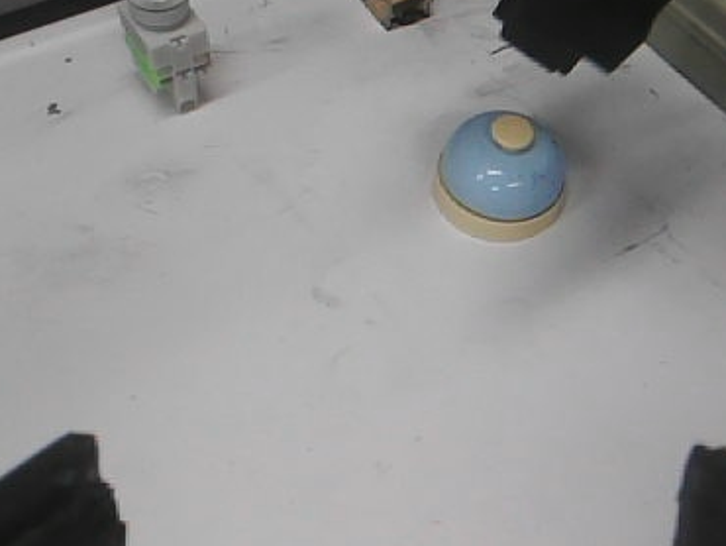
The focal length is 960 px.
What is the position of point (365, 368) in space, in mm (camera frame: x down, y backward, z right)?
(40, -408, 1)

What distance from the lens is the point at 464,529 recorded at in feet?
1.20

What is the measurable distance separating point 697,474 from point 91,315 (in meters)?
0.35

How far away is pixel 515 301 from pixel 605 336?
0.04m

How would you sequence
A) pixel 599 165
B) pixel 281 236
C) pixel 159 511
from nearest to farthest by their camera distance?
1. pixel 159 511
2. pixel 281 236
3. pixel 599 165

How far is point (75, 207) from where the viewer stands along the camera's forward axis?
0.45 meters

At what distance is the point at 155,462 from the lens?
38.0cm

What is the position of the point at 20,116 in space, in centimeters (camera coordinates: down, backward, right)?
(-7.6, -48.4, -16.7)

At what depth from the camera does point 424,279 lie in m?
0.44

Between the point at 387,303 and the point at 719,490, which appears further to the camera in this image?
the point at 387,303

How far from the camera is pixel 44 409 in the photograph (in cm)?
39.2

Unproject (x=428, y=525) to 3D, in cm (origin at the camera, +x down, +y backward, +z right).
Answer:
(9.7, -36.8, 2.5)

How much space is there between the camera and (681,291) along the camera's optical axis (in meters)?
0.44

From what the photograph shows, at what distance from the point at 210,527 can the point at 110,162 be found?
19.3 centimetres

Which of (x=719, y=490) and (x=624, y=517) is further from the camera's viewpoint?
(x=624, y=517)

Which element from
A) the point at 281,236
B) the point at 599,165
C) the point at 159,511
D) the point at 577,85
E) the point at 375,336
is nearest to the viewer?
the point at 159,511

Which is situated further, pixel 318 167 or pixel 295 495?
pixel 318 167

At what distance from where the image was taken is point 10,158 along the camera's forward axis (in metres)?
0.47

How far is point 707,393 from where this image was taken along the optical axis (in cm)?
40.6

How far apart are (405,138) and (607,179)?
10.3cm

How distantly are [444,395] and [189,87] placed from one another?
20.1 centimetres

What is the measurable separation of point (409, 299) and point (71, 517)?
33.4 cm

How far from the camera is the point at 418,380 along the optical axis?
1.330 feet
